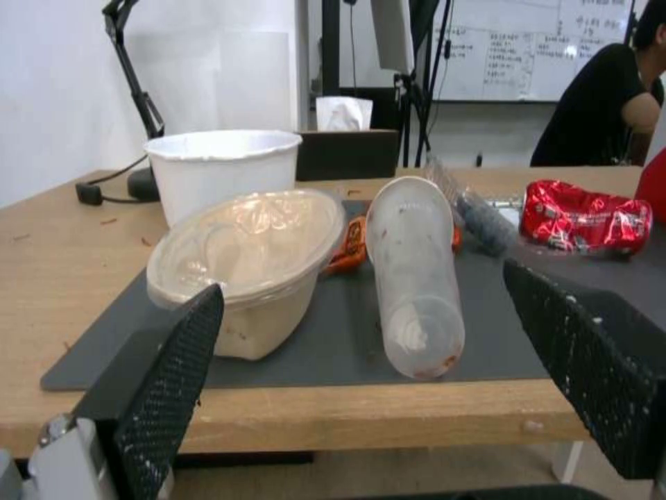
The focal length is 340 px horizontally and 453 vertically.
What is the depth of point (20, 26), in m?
0.720
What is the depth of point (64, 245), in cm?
45.6
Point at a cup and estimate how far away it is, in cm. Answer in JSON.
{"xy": [415, 278], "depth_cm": 23.7}
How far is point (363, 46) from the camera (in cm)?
246.1
